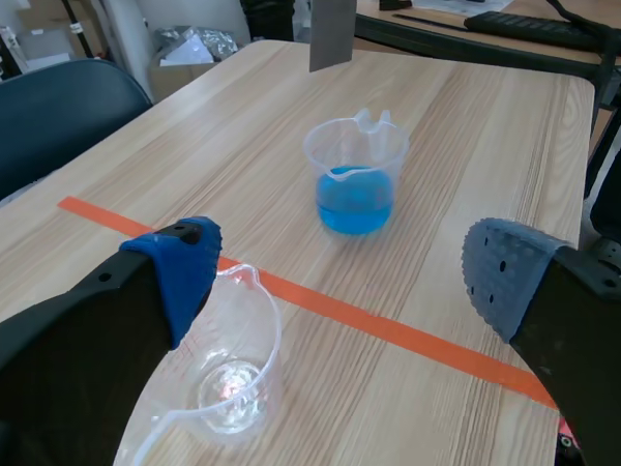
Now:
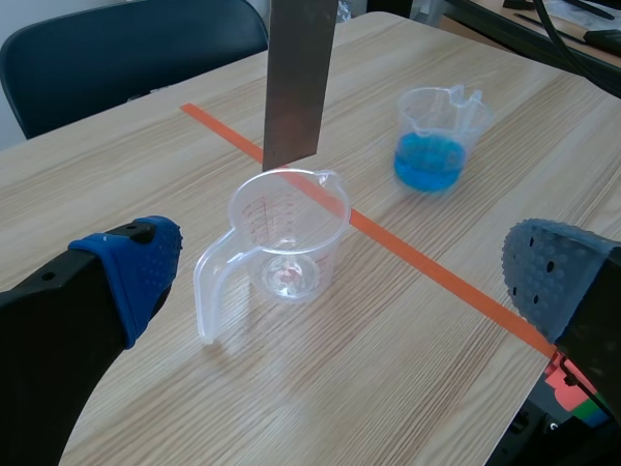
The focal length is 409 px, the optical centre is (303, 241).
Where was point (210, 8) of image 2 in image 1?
[70, 80]
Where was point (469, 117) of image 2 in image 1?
[384, 142]
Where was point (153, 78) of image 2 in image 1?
[22, 174]
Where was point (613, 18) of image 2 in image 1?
[483, 0]
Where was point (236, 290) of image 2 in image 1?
[169, 440]
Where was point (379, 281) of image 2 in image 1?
[340, 368]
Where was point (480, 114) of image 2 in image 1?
[395, 136]
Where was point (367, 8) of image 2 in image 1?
[251, 34]
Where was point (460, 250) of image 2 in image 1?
[418, 297]
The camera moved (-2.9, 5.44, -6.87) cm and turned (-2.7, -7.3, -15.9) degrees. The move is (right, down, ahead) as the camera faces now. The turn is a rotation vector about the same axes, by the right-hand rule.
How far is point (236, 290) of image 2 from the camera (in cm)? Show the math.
Same point in image 1: (169, 440)
Lens distortion: small
Without the rotation = (169, 440) rotated by (2.7, 7.3, 15.9) degrees = (183, 375)
Disparity in y = 375 − 290 = 85 px
Pixels from centre = 375 − 241 = 134 px
Depth = (focal length × move down − pixels from centre × move ahead) ÷ disparity = (409 × 5.44 − 134 × (-6.87)) ÷ 85 = (2224.96 − (-920.58)) ÷ 85 = 3145.54 ÷ 85 = 37.0 cm
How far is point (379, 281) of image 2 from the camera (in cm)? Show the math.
Same point in image 1: (340, 368)
Lens distortion: small
Without the rotation = (340, 368) rotated by (2.7, 7.3, 15.9) degrees = (358, 361)
Disparity in y = 361 − 281 = 80 px
Pixels from centre = 361 − 241 = 120 px
Depth = (focal length × move down − pixels from centre × move ahead) ÷ disparity = (409 × 5.44 − 120 × (-6.87)) ÷ 80 = (2224.96 − (-824.4)) ÷ 80 = 3049.36 ÷ 80 = 38.1 cm
